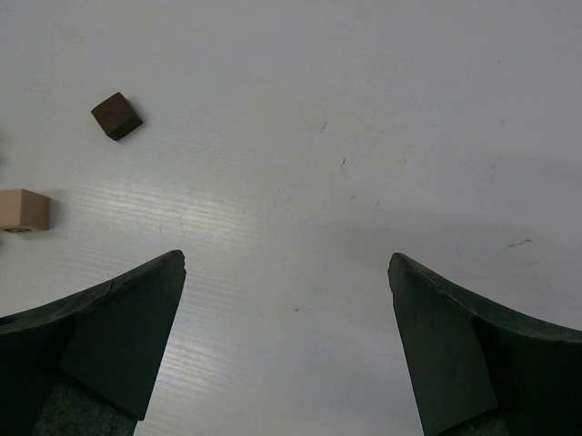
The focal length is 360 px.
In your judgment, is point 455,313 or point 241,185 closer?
point 455,313

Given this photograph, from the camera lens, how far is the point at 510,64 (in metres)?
0.30

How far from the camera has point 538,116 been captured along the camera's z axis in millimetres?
288

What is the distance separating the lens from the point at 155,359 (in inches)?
4.79

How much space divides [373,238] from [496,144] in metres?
0.13

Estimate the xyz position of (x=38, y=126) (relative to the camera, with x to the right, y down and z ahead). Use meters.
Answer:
(-0.231, -0.080, 0.314)

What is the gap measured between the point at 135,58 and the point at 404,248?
287 millimetres

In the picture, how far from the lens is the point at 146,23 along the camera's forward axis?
0.33 meters

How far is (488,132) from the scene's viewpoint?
288mm

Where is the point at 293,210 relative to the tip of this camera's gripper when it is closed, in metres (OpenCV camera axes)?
(0.001, -0.023, 0.137)

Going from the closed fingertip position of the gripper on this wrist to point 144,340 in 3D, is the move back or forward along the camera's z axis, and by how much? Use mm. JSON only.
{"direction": "back", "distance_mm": 37}

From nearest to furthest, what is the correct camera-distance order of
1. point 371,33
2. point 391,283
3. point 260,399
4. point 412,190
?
1. point 391,283
2. point 260,399
3. point 412,190
4. point 371,33

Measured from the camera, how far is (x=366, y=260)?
0.28m

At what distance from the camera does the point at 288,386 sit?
0.26 meters

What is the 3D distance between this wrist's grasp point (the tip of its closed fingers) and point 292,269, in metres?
0.13

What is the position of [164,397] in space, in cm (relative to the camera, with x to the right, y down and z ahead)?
(-10.1, 13.6, 26.7)

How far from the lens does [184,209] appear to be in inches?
11.50

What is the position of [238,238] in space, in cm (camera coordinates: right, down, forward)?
(-4.7, 1.8, 28.5)

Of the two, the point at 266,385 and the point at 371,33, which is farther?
the point at 371,33

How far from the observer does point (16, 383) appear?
0.06 m

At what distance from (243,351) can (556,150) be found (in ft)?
0.96

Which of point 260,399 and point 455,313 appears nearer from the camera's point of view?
point 455,313

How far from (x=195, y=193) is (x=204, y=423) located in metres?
0.18

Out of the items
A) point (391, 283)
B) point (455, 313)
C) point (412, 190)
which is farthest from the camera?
point (412, 190)

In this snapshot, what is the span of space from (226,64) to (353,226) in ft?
0.59

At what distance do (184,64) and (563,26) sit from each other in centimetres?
32.8

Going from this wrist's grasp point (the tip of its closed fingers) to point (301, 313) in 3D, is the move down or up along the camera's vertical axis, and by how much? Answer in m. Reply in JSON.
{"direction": "down", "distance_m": 0.056}
